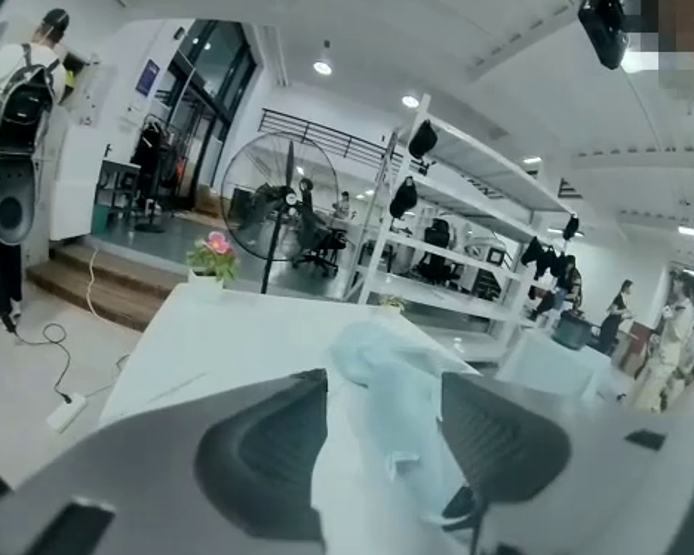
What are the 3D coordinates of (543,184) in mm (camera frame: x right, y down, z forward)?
(2402, -1157, 2000)

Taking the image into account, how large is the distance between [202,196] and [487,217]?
5.830 metres

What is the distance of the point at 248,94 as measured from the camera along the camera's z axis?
477.7 cm

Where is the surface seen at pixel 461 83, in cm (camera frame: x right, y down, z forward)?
(107.9, -195.0, 159.6)

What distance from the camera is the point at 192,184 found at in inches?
177.15

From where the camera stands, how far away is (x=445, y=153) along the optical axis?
1.661 m

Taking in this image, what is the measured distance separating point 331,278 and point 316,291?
661 mm

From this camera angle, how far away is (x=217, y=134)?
4.685m

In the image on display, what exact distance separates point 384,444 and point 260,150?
1388 mm

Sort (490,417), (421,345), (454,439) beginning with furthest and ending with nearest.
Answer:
(421,345) > (454,439) > (490,417)

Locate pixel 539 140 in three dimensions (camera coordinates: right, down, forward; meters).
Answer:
(2.265, -1.676, 1.822)

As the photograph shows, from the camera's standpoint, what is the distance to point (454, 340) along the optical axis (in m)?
2.119

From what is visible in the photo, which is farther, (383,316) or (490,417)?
(383,316)

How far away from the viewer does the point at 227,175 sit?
1.068m

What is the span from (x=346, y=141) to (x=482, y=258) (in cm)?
619.8

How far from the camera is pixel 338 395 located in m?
0.346

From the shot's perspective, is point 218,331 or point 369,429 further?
point 218,331

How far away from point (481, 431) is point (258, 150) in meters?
1.420

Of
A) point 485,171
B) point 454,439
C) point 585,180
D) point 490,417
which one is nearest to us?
point 490,417

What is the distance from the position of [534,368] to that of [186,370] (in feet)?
6.106

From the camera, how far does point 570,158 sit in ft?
6.129

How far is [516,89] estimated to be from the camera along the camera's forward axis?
142.8 cm

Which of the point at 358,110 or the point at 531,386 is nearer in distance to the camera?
the point at 531,386
